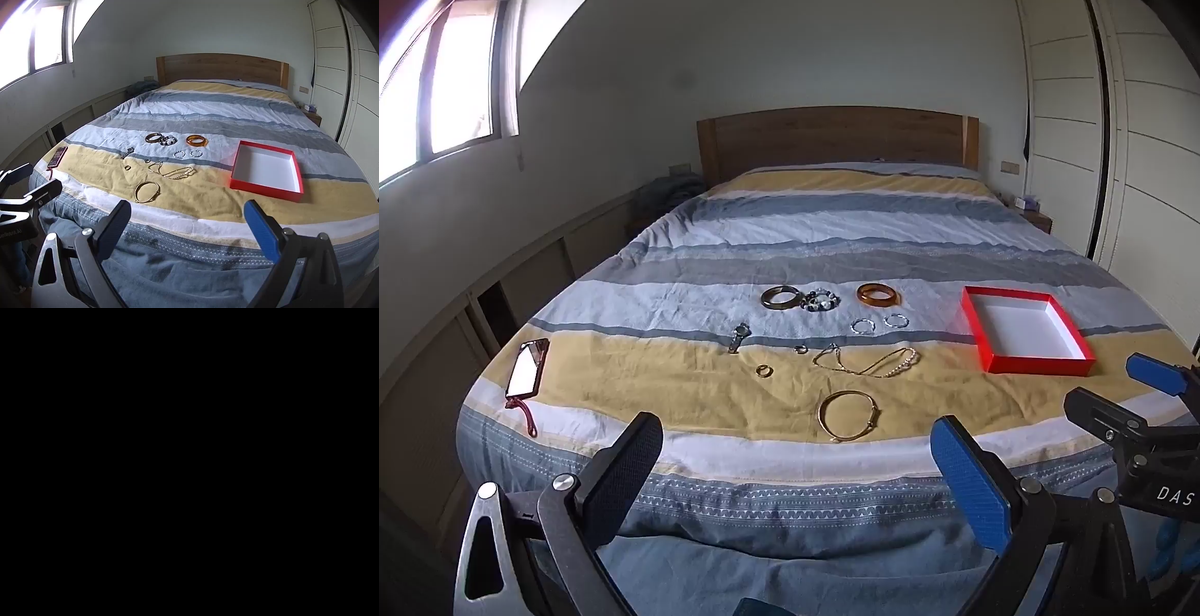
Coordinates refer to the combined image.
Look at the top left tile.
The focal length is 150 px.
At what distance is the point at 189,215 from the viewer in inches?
11.85

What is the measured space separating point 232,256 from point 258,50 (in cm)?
214.4

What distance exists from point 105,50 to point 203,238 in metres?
2.123

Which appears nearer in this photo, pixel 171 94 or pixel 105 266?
pixel 105 266

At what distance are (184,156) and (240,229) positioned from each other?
0.292m

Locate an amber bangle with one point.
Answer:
(197, 140)

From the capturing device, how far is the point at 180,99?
3.843 ft

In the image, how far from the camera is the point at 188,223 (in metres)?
0.282

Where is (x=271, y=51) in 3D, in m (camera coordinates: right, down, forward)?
(1.120, -1.435, 1.284)

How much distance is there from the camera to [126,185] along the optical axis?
0.384 m

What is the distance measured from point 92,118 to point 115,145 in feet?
4.228

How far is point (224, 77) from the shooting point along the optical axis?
1658 millimetres

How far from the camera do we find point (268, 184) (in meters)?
0.361

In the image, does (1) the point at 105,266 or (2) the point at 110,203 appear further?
(2) the point at 110,203

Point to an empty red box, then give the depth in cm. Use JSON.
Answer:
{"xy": [266, 189], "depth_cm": 30.8}

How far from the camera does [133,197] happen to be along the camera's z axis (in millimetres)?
355

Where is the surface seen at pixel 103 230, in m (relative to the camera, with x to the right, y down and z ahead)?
(-0.048, 0.041, 0.067)

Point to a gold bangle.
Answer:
[147,192]

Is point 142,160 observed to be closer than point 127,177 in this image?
No

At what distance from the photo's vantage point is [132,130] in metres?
0.688
